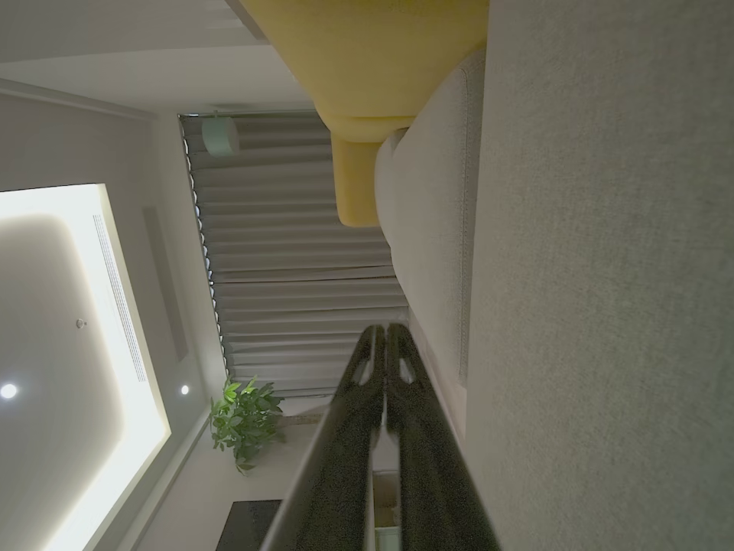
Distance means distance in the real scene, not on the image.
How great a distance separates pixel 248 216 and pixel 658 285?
391.8cm

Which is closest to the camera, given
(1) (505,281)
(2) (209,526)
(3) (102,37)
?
(1) (505,281)

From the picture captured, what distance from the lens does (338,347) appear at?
164.17 inches

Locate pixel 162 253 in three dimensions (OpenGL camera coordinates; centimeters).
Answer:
(-195.7, 20.3, -369.9)

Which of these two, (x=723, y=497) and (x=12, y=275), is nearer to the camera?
(x=723, y=497)

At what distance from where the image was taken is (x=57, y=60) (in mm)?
1714

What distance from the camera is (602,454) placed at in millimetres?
164

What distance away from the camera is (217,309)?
13.368 feet

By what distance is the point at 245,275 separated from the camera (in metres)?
3.961

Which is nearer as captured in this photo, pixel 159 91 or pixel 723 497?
pixel 723 497

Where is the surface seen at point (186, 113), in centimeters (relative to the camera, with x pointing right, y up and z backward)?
(-159.6, 142.5, -348.4)

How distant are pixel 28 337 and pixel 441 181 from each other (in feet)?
9.275

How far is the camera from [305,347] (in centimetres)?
418.2

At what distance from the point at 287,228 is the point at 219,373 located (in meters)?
1.857

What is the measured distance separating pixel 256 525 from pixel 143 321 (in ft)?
6.440

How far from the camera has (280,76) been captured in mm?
2194

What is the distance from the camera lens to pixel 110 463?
2904 mm

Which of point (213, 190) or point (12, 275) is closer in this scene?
point (12, 275)

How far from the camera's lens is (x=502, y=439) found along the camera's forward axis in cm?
28.3

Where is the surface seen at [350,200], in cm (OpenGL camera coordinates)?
(-12.2, 56.2, -293.1)

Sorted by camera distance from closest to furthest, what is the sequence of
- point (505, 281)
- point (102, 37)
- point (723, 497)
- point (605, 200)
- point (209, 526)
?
1. point (723, 497)
2. point (605, 200)
3. point (505, 281)
4. point (102, 37)
5. point (209, 526)

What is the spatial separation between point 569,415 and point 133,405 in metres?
3.829

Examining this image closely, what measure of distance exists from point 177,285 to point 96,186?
133.1 centimetres
